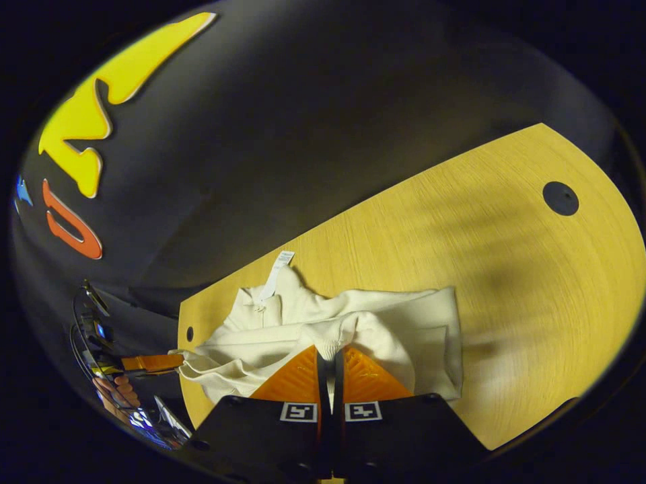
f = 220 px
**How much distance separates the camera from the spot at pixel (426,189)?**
approx. 28.0 cm

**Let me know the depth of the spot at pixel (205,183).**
approx. 25.4 cm

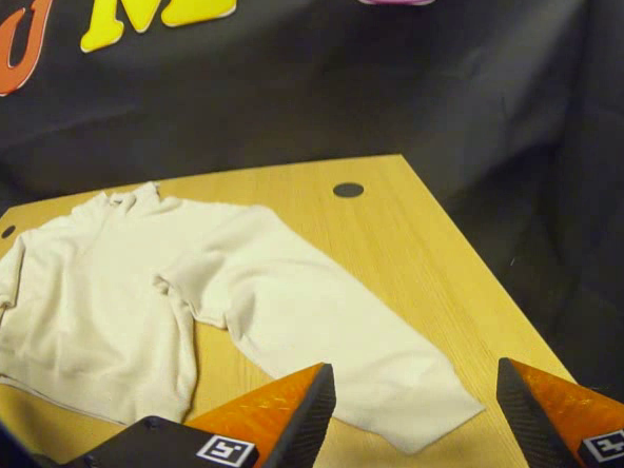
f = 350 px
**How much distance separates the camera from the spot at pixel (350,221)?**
approx. 52.3 cm

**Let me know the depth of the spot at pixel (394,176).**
approx. 64.1 cm

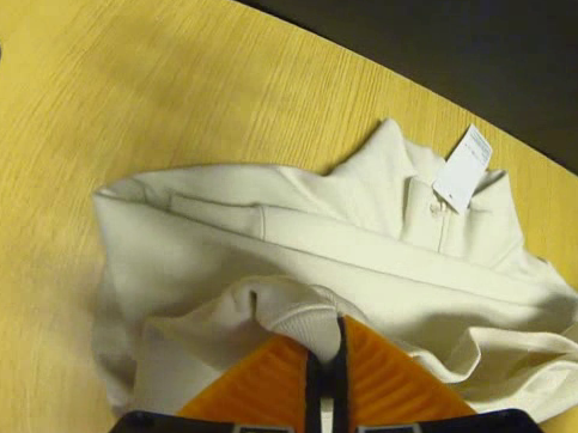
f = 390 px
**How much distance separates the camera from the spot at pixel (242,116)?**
approx. 25.8 cm

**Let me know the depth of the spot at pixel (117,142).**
approx. 22.8 cm

